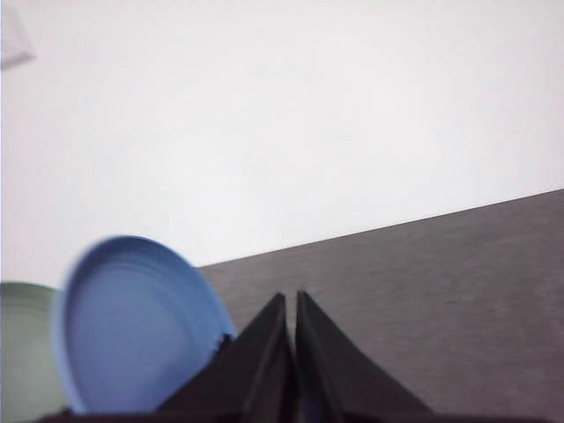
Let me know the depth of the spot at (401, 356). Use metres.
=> 0.395 metres
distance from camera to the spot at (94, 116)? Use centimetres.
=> 76.8 centimetres
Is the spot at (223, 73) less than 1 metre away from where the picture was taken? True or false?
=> True
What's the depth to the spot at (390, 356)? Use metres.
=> 0.399 metres
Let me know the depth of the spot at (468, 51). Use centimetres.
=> 65.0 centimetres
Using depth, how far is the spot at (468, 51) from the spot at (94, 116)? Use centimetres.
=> 68.0 centimetres
